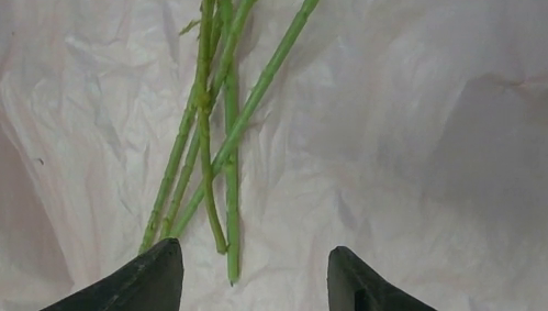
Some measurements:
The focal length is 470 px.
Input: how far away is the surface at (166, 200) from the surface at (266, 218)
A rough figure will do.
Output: The direct distance between the surface at (266, 218) and the surface at (166, 200) works out to 6 cm.
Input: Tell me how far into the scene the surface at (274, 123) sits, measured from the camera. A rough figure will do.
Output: Seen from the camera, the surface at (274, 123) lies at a depth of 21 cm.
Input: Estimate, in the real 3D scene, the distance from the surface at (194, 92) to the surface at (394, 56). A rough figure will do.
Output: The surface at (194, 92) and the surface at (394, 56) sit about 9 cm from each other.
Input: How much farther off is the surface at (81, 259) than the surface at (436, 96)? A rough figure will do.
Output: How much farther the surface at (81, 259) is than the surface at (436, 96) from the camera: 13 cm.
